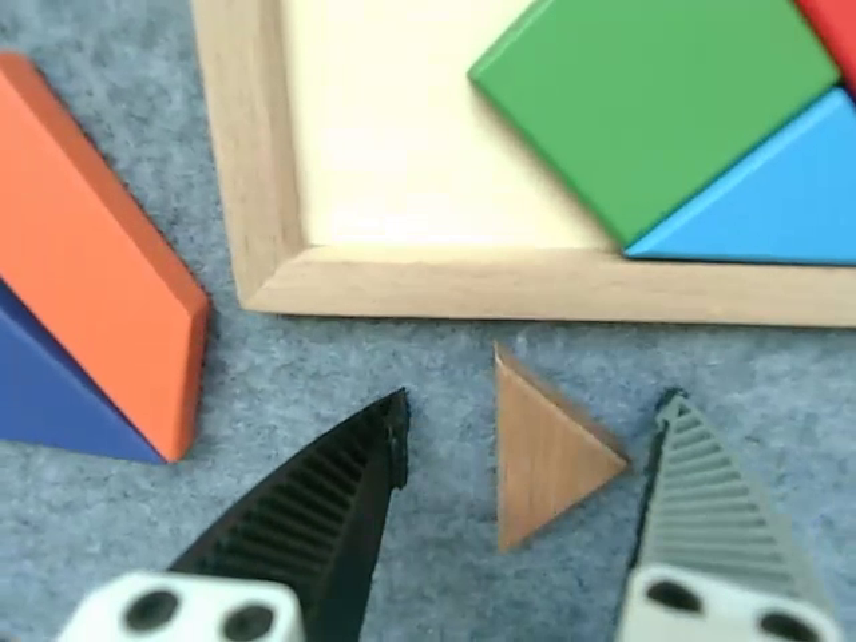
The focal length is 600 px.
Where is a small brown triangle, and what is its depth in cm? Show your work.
Pixel: (543, 455)
Edge pixels: (497, 446), (619, 443)
Apparent size = sqrt((619 - 497)^2 + (446 - 443)^2) = 122 px
Real size ≈ 2.3 cm
Depth = focal length * real size / apparent size = 600 * 2.3 / 122 = 11.3 cm
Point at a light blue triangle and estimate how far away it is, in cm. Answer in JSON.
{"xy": [776, 199], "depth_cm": 9.0}
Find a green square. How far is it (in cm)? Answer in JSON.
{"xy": [656, 106], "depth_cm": 8.5}
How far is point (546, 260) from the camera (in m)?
0.100
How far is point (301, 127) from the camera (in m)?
0.094
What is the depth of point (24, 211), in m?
0.096
